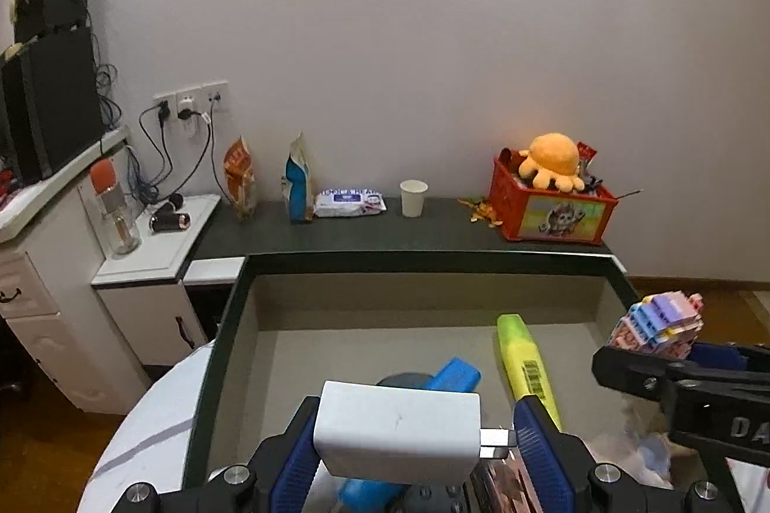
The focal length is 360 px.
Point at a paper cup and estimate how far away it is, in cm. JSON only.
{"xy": [414, 196], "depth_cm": 94.0}
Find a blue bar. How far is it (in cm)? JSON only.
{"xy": [450, 377], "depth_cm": 19.7}
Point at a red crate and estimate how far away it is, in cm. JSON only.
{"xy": [553, 212], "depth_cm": 90.1}
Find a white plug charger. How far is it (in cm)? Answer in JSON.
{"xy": [398, 430], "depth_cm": 9.5}
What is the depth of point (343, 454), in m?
0.10
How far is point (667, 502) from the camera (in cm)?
6.1
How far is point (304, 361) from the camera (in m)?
0.24
